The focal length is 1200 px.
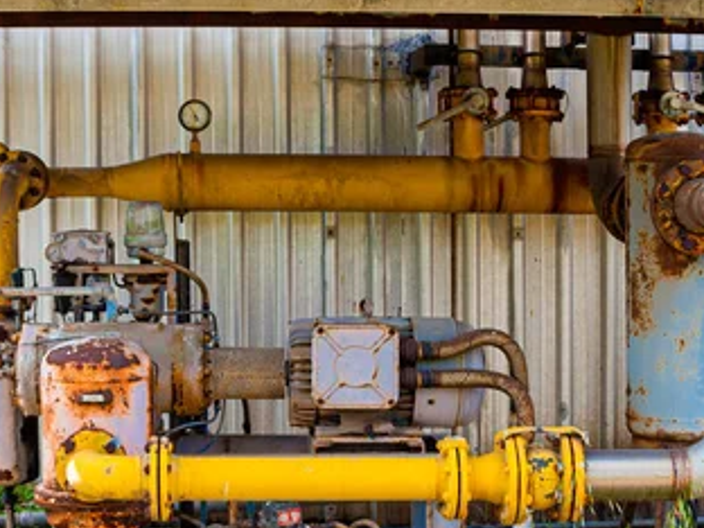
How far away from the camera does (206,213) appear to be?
23.1ft

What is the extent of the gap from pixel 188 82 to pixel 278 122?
0.57 m

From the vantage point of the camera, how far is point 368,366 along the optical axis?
16.9ft

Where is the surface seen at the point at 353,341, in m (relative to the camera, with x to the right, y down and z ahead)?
(0.01, 0.34, 5.17)

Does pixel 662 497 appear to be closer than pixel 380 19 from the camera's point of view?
Yes

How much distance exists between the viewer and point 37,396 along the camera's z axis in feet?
17.4

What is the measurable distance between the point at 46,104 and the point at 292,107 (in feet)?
4.72

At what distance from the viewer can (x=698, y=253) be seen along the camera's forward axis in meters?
5.41

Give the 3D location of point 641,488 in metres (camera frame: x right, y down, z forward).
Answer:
(1.14, 0.88, 4.68)

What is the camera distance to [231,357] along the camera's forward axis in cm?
563

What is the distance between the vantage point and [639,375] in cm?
561

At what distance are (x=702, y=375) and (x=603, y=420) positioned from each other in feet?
5.52

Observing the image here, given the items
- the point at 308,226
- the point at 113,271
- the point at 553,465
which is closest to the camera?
the point at 553,465

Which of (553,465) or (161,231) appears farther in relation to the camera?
(161,231)

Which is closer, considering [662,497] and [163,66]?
[662,497]

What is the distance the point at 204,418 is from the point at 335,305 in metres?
1.30

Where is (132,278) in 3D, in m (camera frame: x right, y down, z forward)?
(-1.03, 0.07, 5.66)

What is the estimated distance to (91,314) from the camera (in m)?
6.17

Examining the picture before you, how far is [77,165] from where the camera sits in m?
7.08

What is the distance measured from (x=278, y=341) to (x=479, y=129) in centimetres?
175

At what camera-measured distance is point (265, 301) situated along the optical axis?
7045mm

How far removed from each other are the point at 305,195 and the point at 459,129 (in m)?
0.88

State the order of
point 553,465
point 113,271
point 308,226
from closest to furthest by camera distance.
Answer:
1. point 553,465
2. point 113,271
3. point 308,226
